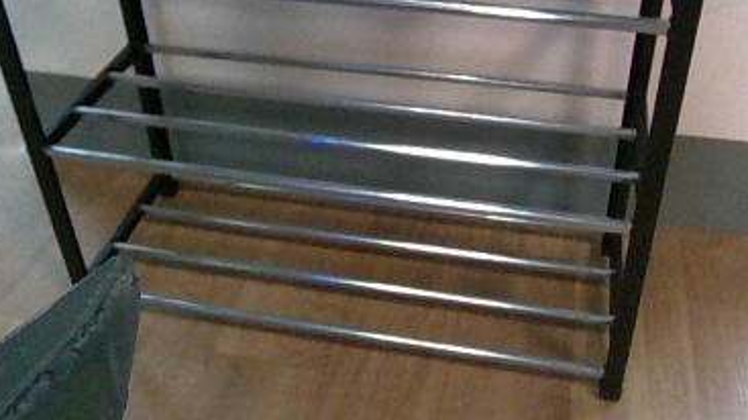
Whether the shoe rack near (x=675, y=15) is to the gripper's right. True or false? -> True.
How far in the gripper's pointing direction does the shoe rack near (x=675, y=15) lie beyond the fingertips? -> About 38.1 cm.
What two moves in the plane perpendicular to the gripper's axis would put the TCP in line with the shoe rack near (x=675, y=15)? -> Right 15.2 cm; down 13.0 cm.
